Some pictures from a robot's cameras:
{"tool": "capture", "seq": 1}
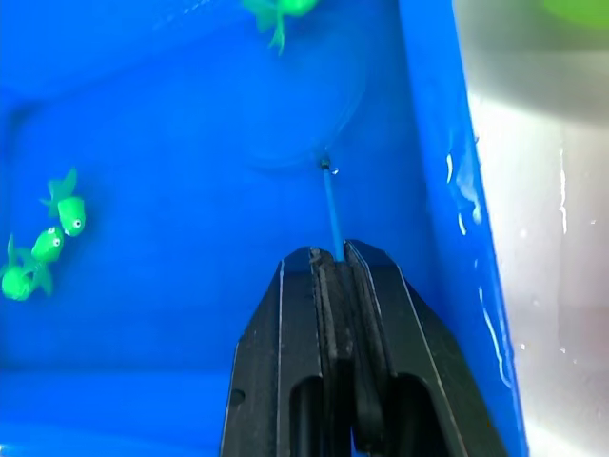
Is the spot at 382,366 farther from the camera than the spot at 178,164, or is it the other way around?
the spot at 178,164

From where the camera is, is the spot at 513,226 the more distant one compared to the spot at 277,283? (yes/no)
yes

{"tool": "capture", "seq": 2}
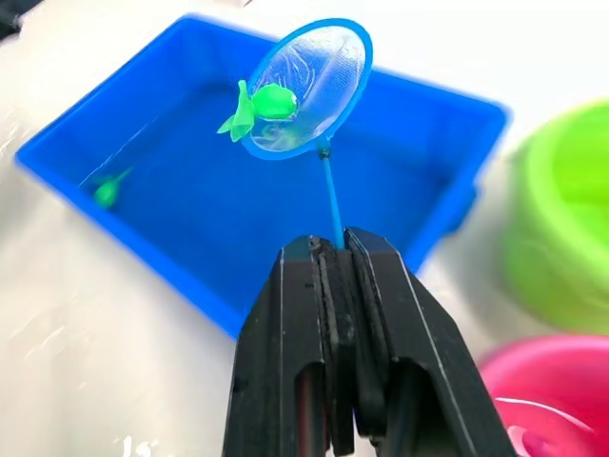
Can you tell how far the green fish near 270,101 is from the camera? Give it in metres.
0.195 m

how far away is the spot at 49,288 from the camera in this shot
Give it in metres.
0.308 m

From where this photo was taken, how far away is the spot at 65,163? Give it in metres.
0.311 m

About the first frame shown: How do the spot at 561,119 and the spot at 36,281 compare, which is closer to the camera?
the spot at 561,119

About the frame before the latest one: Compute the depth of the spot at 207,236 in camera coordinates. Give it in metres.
0.167 m

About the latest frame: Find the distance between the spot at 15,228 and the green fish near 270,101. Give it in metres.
0.306 m

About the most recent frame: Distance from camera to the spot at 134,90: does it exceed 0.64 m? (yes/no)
no

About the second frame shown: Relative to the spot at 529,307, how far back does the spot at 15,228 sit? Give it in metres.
0.123 m

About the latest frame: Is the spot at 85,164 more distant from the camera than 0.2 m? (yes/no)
yes

